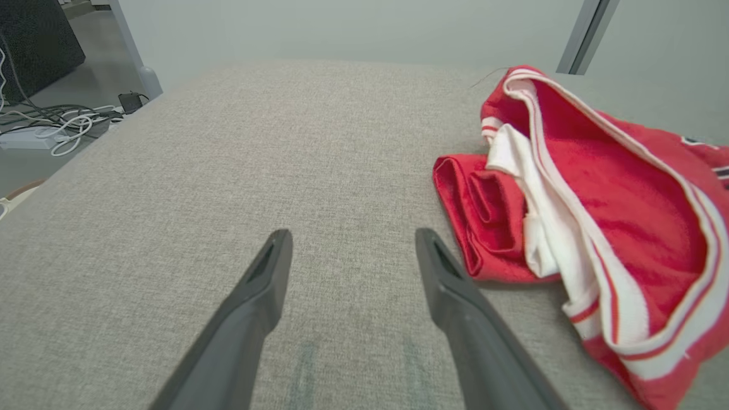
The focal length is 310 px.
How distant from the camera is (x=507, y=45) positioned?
64.3 centimetres

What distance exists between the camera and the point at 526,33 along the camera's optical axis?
624mm

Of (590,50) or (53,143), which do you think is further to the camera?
(53,143)

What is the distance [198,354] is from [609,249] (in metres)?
0.165

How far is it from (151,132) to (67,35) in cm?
170.4

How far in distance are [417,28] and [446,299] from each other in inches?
27.15

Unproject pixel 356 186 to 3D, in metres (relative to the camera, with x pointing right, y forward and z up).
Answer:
(-0.006, 0.212, 0.013)

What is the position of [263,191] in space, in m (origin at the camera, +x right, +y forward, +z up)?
(-0.069, 0.210, 0.009)

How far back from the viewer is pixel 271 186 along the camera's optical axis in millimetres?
214

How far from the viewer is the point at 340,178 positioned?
0.715 feet

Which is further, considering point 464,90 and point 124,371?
point 464,90

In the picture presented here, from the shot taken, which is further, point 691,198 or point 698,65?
point 698,65

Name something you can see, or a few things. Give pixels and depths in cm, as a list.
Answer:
- garment [589,196]: 15.7 cm

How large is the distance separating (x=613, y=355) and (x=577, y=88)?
320mm

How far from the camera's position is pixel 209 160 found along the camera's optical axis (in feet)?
0.782

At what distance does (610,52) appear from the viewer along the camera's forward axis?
63.3 cm

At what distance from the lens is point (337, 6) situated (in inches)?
24.82

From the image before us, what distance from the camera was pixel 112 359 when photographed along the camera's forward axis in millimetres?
136
